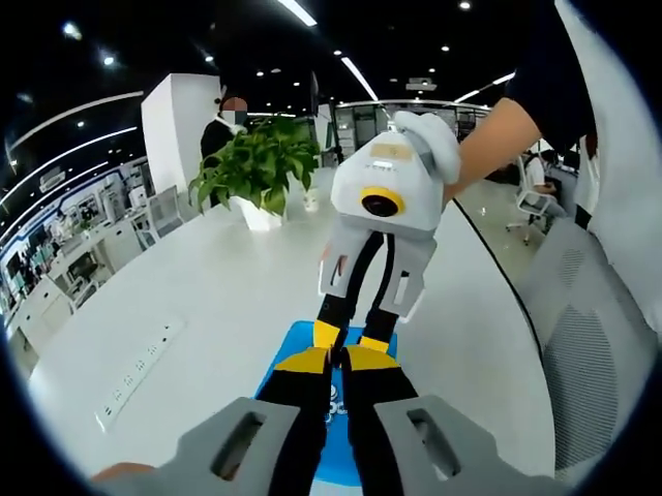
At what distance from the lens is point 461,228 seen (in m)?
0.517

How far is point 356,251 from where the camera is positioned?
17.1cm

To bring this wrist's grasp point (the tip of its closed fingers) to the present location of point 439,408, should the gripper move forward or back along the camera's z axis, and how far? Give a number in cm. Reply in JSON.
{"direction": "back", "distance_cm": 6.8}

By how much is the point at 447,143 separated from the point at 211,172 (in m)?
0.591

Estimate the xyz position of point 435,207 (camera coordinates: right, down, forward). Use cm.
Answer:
(6.5, -2.7, 12.9)

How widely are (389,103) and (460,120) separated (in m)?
2.026

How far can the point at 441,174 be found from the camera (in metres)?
0.124

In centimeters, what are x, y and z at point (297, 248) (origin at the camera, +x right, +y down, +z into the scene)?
(-9.2, -0.1, 52.4)

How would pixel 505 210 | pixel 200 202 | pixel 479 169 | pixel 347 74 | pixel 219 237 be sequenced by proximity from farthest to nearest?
pixel 347 74, pixel 505 210, pixel 219 237, pixel 200 202, pixel 479 169

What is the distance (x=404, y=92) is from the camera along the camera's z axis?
4478 millimetres

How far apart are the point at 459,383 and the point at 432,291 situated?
171mm

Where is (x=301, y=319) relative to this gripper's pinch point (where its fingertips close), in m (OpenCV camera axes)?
(-0.055, 0.050, 0.204)

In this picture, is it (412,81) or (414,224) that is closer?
(414,224)

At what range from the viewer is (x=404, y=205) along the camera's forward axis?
0.402 feet

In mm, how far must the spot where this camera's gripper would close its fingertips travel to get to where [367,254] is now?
86

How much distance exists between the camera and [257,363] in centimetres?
25.1

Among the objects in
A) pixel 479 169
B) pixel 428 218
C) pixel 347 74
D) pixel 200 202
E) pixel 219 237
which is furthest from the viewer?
pixel 347 74

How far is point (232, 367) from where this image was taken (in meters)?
0.243

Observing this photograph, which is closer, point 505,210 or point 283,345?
point 283,345

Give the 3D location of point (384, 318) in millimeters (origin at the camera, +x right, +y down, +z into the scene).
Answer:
(35, 50, 147)

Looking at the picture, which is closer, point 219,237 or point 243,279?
point 243,279

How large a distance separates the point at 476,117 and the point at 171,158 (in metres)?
6.920

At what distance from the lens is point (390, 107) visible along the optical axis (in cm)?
476.7

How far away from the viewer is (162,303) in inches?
14.49

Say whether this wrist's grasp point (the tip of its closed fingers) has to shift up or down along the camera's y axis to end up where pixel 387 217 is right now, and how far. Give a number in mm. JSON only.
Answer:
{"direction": "up", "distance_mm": 80}

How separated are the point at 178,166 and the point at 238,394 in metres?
3.179

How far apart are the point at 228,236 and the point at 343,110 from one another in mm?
5701
